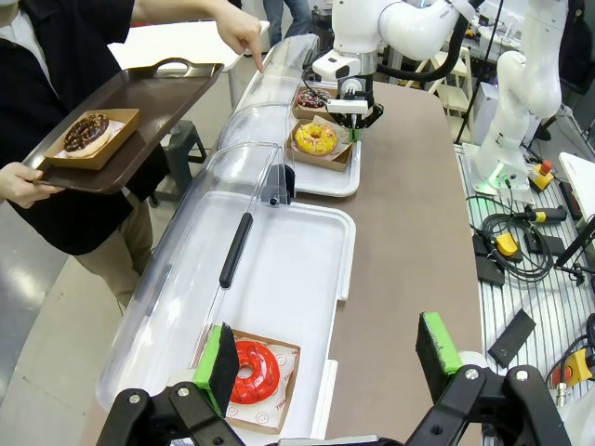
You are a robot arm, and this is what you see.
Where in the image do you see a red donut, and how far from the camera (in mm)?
252,372, 436 millimeters
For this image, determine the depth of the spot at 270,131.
It's about 546 millimeters away.
